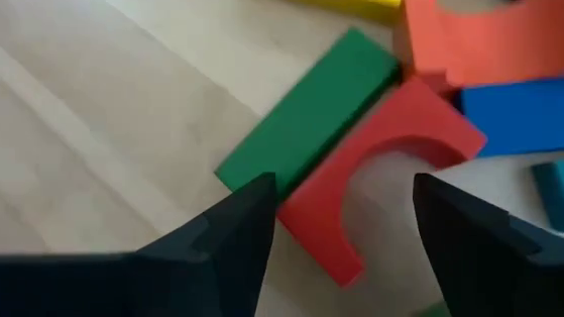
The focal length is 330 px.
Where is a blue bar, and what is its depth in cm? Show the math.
Pixel: (548, 109)
Edges: (549, 79), (555, 151)
Apparent size = √((555 − 549)² + (151 − 79)²) = 72 px
Physical size ≈ 2.5 cm
Distance from the camera = focal length × physical size ÷ apparent size = 330 × 2.5 ÷ 72 = 11.5 cm
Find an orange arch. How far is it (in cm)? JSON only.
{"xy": [508, 28], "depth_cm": 11.6}
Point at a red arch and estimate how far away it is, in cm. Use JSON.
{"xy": [334, 169], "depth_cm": 10.2}
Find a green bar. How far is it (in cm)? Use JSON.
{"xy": [311, 125], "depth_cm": 11.8}
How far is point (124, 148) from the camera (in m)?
0.142
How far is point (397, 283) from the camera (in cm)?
11.9
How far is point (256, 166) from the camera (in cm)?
11.6
